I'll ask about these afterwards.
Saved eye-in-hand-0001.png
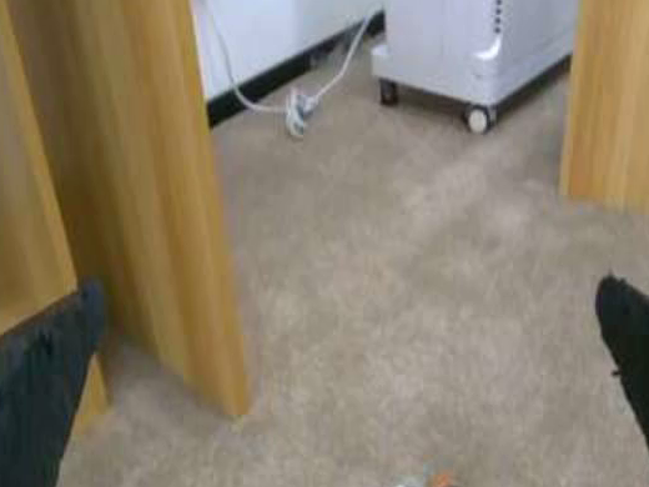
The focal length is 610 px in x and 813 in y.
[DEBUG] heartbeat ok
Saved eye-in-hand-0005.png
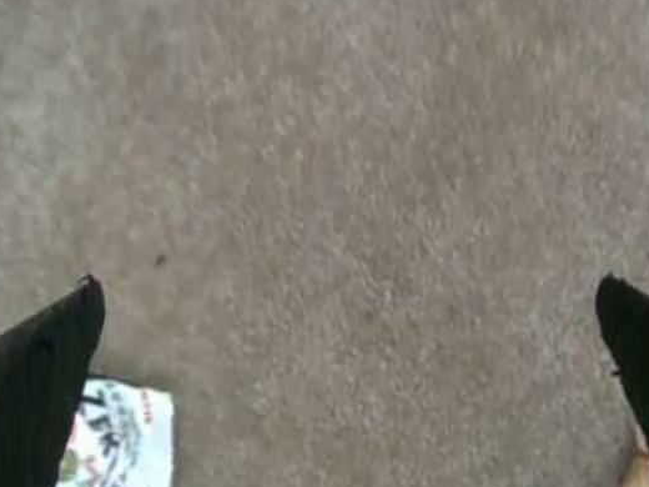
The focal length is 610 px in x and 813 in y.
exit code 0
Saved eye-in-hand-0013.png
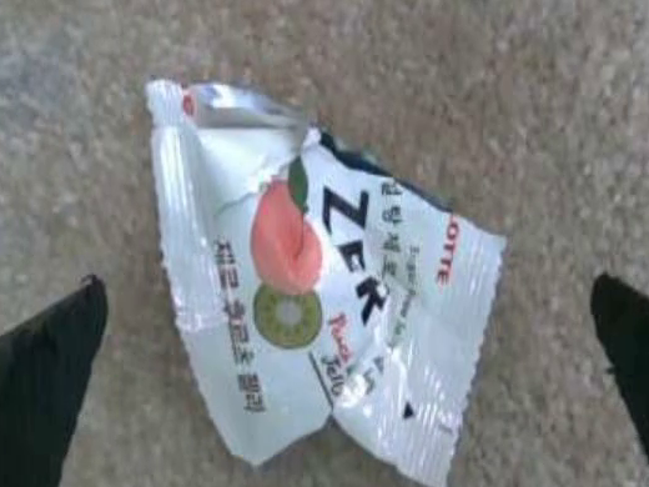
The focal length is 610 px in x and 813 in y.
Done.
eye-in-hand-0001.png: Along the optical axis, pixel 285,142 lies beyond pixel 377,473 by 0.685 m.
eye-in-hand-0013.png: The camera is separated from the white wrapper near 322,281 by 0.141 m.
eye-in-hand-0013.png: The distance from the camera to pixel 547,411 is 0.150 m.
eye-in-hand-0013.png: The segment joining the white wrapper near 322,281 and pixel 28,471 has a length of 0.071 m.
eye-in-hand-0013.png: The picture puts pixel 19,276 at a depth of 0.155 m.
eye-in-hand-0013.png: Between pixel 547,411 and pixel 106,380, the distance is 0.112 m.
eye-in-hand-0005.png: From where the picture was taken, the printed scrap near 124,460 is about 0.261 m away.
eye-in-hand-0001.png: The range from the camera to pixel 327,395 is 0.756 m.
